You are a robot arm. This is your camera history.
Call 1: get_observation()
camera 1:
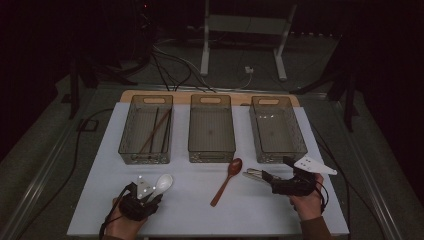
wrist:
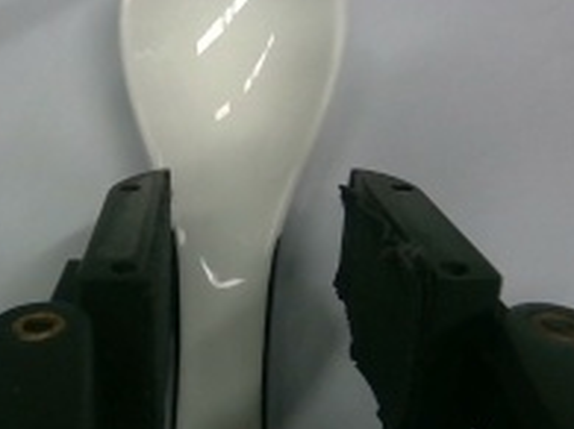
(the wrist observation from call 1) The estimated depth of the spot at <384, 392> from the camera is 84 mm.
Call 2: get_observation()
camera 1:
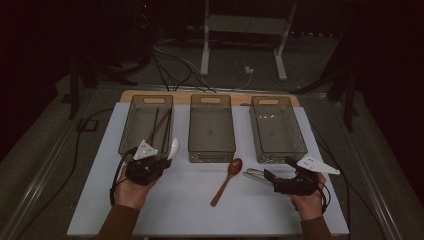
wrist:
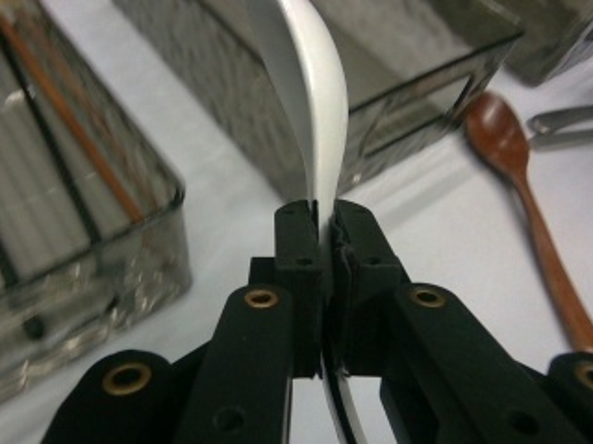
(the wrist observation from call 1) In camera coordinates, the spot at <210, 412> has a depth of 109 mm.
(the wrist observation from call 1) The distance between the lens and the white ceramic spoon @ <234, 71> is 112 mm.
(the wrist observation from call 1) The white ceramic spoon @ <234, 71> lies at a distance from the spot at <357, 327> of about 49 mm.
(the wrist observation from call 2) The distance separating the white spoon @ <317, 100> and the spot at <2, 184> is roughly 200 mm.
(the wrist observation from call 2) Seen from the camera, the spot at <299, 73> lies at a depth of 101 mm.
